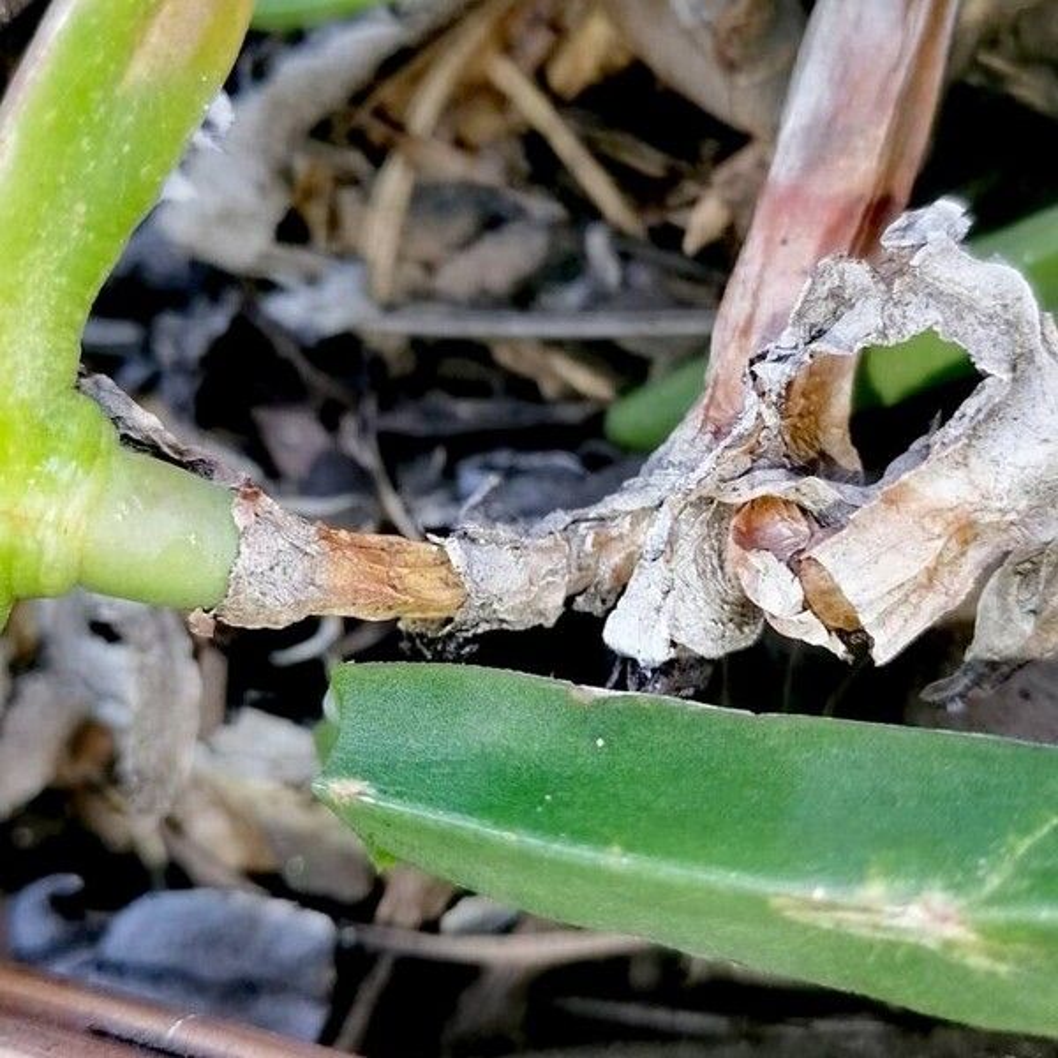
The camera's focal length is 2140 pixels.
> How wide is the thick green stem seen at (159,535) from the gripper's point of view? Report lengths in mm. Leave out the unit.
11
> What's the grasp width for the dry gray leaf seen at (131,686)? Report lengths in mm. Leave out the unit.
11
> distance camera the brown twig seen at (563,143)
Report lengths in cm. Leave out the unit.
21.9
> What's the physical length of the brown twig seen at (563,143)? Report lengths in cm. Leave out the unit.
2.4
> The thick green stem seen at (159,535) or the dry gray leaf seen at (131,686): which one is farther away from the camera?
dry gray leaf
